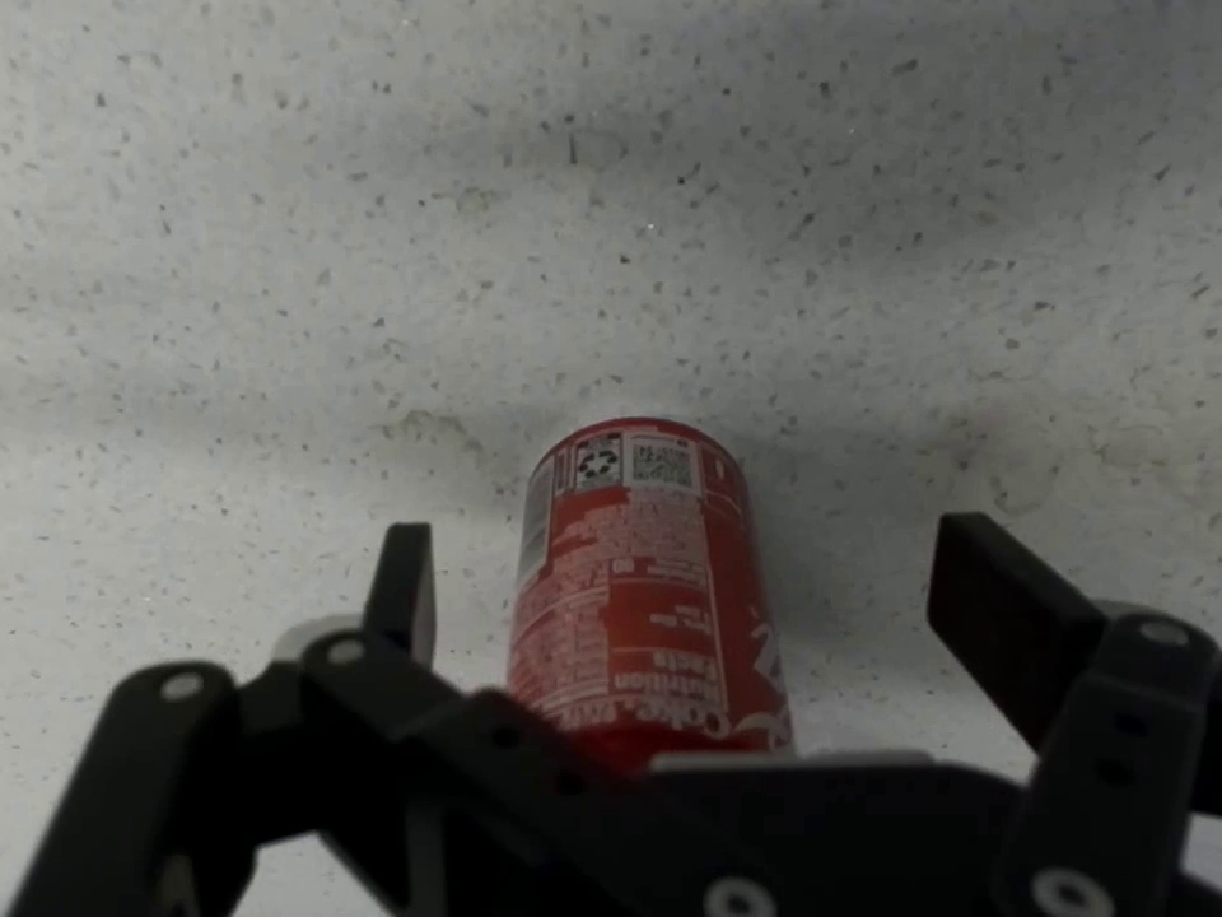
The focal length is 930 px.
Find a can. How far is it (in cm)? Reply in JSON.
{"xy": [643, 632], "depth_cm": 17.2}
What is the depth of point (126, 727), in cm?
9.9
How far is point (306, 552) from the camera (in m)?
0.267
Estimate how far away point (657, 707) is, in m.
0.158
